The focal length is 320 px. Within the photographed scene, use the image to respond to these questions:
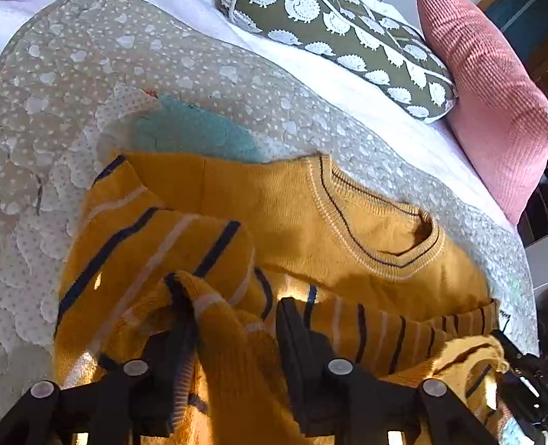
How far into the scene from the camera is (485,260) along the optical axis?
1.239ft

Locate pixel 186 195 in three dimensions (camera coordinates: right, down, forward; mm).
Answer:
(-51, -16, 180)

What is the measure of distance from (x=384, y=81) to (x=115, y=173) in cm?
38.7

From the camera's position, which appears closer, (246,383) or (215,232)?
(246,383)

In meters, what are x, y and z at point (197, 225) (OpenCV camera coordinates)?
(-0.037, 0.001, 0.149)

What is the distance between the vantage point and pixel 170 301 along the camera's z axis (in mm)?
110

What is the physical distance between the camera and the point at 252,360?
102mm

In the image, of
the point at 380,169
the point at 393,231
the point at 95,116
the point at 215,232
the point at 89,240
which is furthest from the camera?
the point at 380,169

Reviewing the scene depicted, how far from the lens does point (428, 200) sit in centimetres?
35.1

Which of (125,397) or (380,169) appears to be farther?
(380,169)

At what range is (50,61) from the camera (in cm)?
16.7

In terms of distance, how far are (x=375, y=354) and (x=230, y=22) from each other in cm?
35.8

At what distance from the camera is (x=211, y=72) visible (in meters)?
0.237

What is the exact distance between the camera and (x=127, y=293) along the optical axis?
0.386ft

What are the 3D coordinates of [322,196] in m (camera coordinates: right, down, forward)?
(0.036, -0.019, 0.233)

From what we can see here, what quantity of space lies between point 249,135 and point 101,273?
0.519 feet

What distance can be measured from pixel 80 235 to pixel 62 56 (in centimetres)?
15.7

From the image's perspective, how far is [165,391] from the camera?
0.220 feet

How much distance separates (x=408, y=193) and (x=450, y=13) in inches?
13.93

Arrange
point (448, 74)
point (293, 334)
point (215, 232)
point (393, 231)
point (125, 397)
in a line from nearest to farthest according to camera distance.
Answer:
point (125, 397)
point (293, 334)
point (215, 232)
point (393, 231)
point (448, 74)

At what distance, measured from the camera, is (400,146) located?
1.230 feet

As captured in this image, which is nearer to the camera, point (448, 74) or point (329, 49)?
point (329, 49)

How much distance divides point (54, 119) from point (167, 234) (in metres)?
0.119
